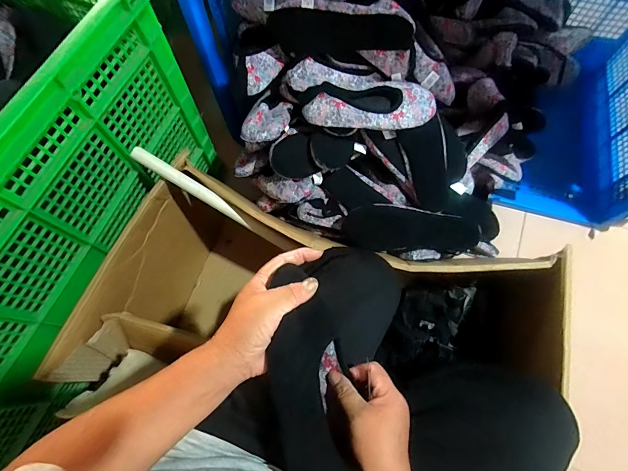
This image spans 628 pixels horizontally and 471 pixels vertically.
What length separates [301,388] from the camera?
0.342m

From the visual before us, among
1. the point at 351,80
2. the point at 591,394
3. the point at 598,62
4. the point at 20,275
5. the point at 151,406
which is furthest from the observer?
the point at 591,394

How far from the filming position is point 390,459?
13.37 inches

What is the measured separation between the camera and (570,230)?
36.55 inches

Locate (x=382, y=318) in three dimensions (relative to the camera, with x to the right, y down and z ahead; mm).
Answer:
(93, 113, 475)

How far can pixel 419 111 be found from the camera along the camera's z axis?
68.9 cm

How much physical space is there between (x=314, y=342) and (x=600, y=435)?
4.530ft

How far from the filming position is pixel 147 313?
0.731m

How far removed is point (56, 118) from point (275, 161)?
0.452m

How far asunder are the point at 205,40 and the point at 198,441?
719 millimetres

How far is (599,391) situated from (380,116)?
52.03 inches

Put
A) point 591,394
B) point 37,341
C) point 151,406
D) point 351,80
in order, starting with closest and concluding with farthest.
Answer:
point 151,406 < point 37,341 < point 351,80 < point 591,394

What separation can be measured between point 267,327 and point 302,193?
1.364 feet

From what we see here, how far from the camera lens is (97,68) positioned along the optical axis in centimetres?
49.8

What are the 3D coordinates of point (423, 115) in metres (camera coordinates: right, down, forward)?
(0.215, -0.237, 0.692)

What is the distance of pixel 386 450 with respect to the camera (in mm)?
343

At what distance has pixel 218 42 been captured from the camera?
764 mm

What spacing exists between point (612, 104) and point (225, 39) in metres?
1.055

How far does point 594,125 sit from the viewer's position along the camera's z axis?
1004 millimetres

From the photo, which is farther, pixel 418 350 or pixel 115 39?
pixel 418 350

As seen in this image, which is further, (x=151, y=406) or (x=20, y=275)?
(x=20, y=275)

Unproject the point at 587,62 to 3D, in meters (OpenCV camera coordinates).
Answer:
(0.827, -0.524, 1.060)

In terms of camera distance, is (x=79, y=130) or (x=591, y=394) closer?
(x=79, y=130)
